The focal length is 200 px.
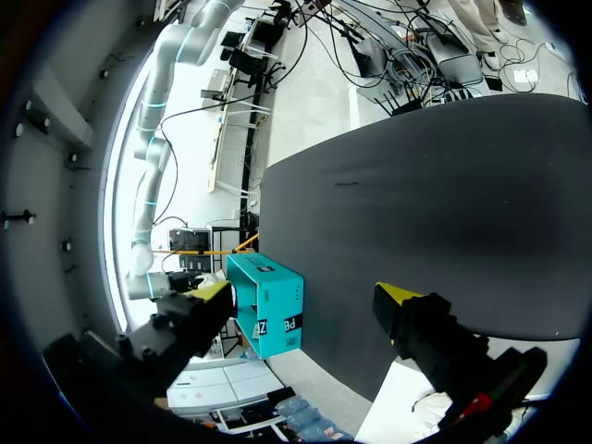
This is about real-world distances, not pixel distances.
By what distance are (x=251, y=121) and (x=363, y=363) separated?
3.971 metres

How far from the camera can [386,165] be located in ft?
1.198

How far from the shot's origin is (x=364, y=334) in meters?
0.380

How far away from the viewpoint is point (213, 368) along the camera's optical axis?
2286mm

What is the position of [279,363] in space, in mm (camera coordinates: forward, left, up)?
(2356, 318, -2240)

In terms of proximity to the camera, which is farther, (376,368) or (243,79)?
(243,79)

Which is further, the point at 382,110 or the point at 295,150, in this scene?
the point at 295,150

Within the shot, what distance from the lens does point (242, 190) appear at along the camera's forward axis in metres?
3.151

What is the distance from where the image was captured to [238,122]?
327.3cm

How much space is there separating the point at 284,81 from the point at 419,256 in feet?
10.376

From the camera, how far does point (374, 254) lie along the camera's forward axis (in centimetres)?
38.5

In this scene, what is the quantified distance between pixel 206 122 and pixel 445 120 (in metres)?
3.638

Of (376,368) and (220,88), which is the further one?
(220,88)

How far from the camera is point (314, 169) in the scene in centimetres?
57.4

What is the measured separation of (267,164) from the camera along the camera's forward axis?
2.775m

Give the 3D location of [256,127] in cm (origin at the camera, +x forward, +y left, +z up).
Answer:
(333.3, 82.6, 170.5)

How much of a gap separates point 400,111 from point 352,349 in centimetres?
115.9
